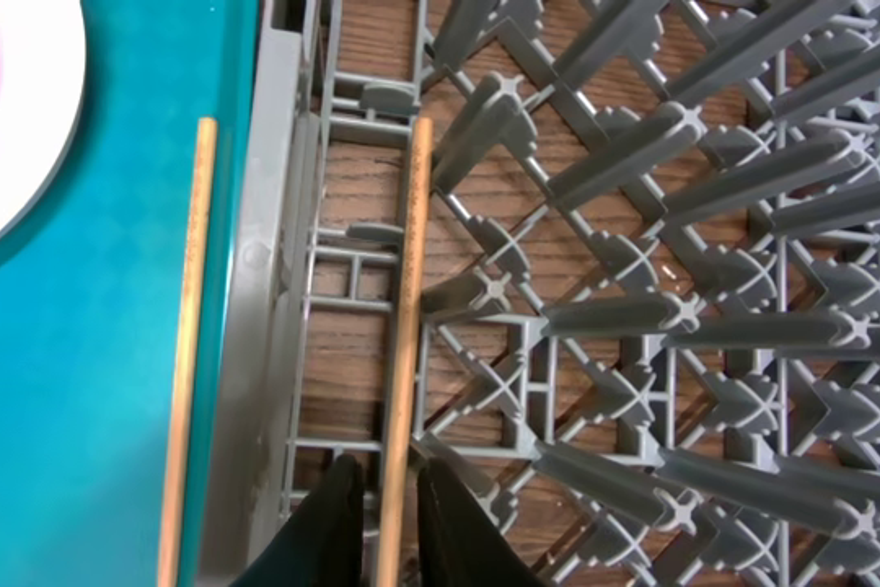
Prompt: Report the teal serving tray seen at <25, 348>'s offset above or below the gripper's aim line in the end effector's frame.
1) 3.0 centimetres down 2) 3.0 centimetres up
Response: 1) 3.0 centimetres down

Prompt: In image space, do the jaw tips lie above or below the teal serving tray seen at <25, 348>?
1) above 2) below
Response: 2) below

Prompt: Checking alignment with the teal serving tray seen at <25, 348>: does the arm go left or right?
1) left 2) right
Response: 1) left

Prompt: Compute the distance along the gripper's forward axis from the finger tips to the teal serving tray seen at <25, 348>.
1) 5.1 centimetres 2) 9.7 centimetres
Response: 2) 9.7 centimetres

